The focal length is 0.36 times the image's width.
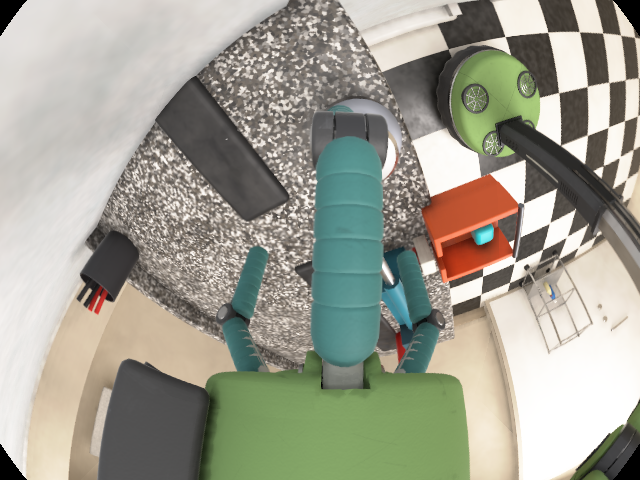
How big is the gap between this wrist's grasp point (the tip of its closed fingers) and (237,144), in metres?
0.188

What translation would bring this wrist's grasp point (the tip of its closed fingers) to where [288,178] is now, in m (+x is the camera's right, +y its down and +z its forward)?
(-0.050, -0.068, 0.158)

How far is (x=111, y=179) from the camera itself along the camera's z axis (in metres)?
0.241

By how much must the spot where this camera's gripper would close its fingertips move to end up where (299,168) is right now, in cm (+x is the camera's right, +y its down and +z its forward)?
(-3.5, -7.8, 14.7)

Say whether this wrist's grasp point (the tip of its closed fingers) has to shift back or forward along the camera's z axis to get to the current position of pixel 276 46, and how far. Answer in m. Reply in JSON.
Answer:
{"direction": "forward", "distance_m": 0.042}

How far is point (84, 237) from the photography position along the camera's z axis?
0.305 metres

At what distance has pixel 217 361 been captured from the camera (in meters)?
2.061

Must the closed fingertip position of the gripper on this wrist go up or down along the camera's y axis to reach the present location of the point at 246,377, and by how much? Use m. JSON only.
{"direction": "down", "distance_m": 0.039}

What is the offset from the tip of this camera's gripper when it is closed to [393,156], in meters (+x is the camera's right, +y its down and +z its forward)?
(0.058, -0.064, 0.061)

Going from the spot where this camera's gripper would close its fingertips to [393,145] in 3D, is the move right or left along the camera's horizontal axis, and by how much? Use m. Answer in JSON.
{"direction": "right", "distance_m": 0.056}

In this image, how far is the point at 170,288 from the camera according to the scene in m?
0.518

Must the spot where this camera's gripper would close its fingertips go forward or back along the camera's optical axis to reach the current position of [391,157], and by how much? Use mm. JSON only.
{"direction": "forward", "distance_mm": 62}

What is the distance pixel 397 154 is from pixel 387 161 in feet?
0.039

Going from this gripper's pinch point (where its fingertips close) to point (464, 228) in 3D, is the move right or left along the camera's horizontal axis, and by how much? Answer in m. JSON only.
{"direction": "right", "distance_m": 0.170}

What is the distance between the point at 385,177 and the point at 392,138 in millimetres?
39

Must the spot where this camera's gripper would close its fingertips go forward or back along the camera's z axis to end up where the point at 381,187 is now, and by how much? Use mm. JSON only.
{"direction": "back", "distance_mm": 87}

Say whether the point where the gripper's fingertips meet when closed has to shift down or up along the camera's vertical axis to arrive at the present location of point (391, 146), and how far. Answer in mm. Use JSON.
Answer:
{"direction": "up", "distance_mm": 71}

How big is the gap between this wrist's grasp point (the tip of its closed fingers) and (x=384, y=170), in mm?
103

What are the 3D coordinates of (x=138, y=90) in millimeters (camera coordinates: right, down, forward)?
(-145, -119, 113)
